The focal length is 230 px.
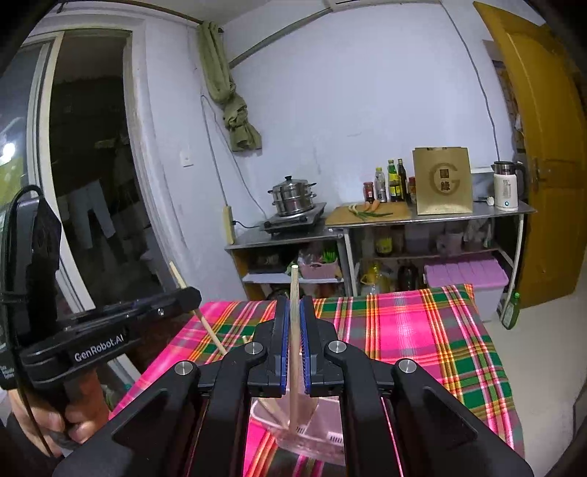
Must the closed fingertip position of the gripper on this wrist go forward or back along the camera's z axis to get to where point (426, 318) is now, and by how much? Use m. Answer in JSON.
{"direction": "forward", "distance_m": 0.282}

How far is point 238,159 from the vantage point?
5.029ft

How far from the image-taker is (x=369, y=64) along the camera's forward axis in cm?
102.8

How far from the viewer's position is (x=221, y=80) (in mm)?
1156

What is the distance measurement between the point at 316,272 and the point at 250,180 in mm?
890

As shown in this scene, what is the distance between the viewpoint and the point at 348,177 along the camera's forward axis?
1.404 metres

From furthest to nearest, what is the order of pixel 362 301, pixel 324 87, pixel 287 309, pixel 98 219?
1. pixel 98 219
2. pixel 324 87
3. pixel 362 301
4. pixel 287 309

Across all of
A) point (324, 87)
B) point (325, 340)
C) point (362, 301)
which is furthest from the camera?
point (324, 87)

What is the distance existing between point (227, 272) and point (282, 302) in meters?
1.343

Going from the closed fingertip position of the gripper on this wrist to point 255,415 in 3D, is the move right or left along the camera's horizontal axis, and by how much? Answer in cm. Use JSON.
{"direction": "left", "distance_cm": 4.4}

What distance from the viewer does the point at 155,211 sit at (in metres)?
1.052

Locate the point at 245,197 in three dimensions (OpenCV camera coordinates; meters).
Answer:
(-0.324, -0.347, 1.554)

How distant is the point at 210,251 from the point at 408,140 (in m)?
1.384

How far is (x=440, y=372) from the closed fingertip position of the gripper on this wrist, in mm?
343

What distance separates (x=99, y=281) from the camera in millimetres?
2033

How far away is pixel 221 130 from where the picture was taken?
134.9 centimetres

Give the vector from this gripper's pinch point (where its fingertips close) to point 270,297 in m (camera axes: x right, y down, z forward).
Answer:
(-0.154, 0.333, 1.469)

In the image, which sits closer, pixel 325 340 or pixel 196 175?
pixel 325 340

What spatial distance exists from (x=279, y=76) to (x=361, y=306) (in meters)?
1.555

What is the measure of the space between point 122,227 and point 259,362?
10.558 feet

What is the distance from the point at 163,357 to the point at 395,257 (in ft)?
4.315

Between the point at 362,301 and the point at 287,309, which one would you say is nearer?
the point at 287,309

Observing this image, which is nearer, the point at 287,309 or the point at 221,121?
the point at 287,309

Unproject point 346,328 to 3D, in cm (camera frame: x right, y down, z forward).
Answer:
(12.1, 18.1, 46.7)

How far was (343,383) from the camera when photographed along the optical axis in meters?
0.064

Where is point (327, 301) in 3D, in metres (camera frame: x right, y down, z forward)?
(0.095, 0.145, 0.582)

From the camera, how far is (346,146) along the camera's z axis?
4.349 ft
